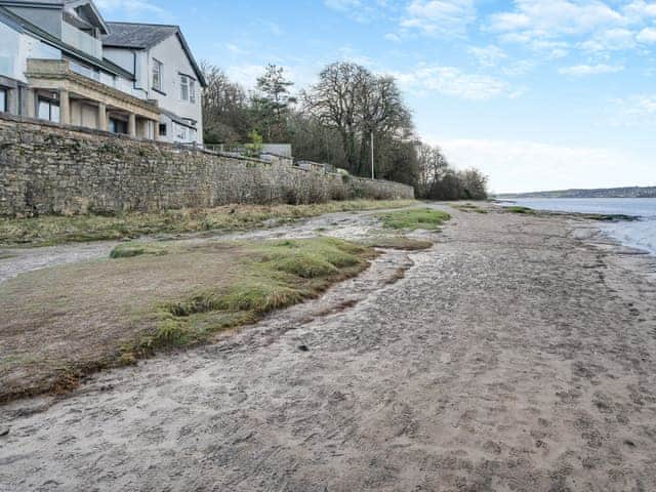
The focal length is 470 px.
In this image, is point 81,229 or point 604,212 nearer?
point 81,229

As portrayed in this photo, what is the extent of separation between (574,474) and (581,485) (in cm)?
7

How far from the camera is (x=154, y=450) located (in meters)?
2.31

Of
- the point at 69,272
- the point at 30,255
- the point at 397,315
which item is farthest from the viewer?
the point at 30,255

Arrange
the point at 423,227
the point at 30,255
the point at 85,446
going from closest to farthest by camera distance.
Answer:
1. the point at 85,446
2. the point at 30,255
3. the point at 423,227

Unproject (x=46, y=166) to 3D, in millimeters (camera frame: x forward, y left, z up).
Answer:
(12406, 7501, 2118)

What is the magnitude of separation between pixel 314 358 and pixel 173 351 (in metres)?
1.13

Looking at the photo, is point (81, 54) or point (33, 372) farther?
point (81, 54)

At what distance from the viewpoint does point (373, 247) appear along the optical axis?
10.5 meters

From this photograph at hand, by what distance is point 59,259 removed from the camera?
8.49 m

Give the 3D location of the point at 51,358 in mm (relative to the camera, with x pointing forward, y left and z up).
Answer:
(3385, 2009, -816)

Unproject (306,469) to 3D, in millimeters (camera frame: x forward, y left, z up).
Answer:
(2152, 97, -1036)

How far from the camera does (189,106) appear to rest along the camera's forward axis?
3169 cm

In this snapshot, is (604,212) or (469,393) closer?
(469,393)

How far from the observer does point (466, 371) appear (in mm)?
3359

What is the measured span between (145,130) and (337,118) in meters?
25.6

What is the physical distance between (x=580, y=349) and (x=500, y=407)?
1553 mm

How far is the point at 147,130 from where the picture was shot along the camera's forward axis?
89.0 ft

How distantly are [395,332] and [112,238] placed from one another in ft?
32.8

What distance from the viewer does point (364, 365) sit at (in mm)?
3465

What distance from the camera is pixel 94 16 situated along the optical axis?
83.9ft

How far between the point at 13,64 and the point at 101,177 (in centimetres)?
927

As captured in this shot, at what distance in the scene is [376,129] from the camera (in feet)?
165
